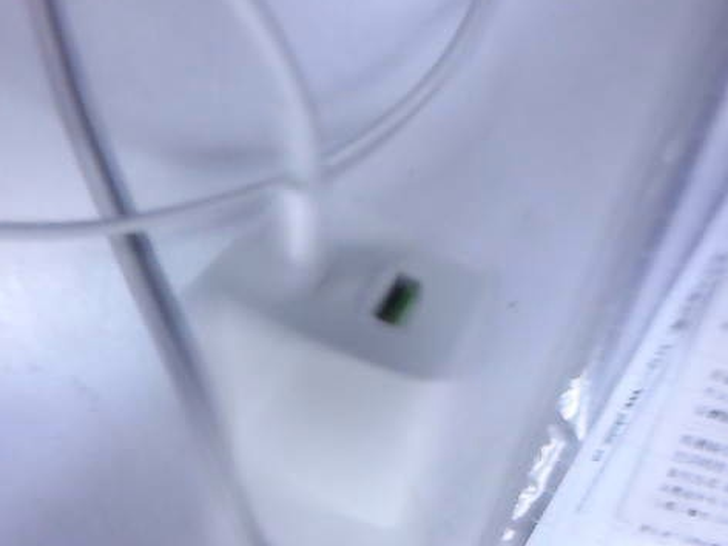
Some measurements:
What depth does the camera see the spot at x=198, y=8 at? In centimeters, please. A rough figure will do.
Approximately 16 centimeters.
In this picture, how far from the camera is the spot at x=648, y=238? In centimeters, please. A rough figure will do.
Approximately 17 centimeters.
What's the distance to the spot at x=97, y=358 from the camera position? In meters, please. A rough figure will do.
Approximately 0.19 meters.
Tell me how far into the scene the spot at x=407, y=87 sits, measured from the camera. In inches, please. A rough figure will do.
Approximately 6 inches.
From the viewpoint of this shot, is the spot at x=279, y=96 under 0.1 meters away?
No.
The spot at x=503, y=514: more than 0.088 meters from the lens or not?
Yes.
